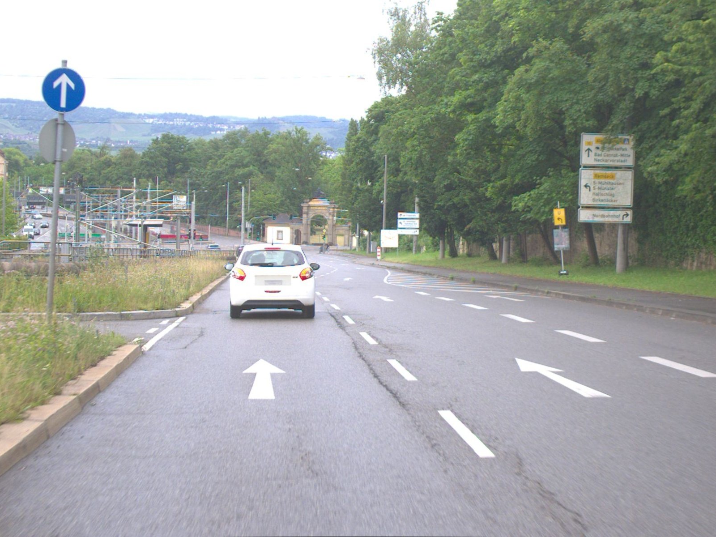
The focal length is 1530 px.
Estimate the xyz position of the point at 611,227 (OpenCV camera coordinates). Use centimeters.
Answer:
(1171, -190, 7077)

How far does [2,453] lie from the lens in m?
9.97

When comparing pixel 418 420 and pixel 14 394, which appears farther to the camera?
pixel 418 420

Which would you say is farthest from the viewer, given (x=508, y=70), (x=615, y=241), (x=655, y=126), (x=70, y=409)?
(x=615, y=241)

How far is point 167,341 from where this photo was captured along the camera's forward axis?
2253 cm

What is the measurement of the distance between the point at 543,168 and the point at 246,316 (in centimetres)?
3702

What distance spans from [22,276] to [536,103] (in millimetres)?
35657

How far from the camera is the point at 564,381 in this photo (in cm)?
1647

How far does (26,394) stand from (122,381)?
388 cm

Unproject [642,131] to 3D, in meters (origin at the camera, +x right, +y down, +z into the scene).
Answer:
(9.77, -4.67, 52.65)

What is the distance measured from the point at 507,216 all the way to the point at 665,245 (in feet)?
49.4

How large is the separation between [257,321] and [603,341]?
25.5ft

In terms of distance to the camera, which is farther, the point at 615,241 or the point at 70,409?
the point at 615,241

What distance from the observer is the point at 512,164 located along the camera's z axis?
7586cm

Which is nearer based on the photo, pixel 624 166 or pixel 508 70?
pixel 624 166

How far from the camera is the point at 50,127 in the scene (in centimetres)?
1979

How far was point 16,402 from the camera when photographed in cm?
1133

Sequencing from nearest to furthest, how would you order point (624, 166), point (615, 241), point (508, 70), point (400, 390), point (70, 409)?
1. point (70, 409)
2. point (400, 390)
3. point (624, 166)
4. point (508, 70)
5. point (615, 241)

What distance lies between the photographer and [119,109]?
65.5ft

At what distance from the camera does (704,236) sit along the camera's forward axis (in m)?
56.0

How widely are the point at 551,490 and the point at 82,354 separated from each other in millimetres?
6966

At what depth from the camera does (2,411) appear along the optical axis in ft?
36.6

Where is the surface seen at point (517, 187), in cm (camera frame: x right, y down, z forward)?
(733, -370, 7042)
